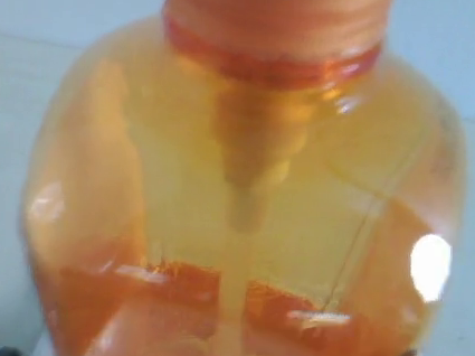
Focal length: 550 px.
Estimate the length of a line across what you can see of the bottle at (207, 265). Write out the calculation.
True span ≈ 26.3 cm
Endpoints: (31, 265), (449, 265)
Span in the image = 449 - 31 = 418 px
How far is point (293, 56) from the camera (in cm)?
47.5
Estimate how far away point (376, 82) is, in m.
0.477
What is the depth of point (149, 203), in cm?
37.5
